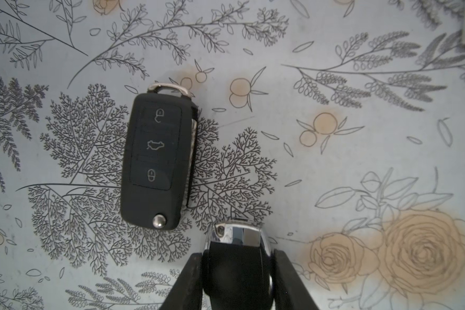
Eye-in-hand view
Query: Which side edge of the image is the black flip key fob @ column 156, row 158 not nearer to than the car key @ column 235, row 237, left or right?
Result: Right
Query: Printed on a clear overhead transparency and flipped over, which side of the black flip key fob @ column 156, row 158 would the car key @ column 235, row 237 show up on, right or left?
Result: Left
Query: Reading the image line by line, starting at the top like a page of text, which of the black flip key fob @ column 156, row 158 or the car key @ column 235, row 237 comes later?
Result: The car key
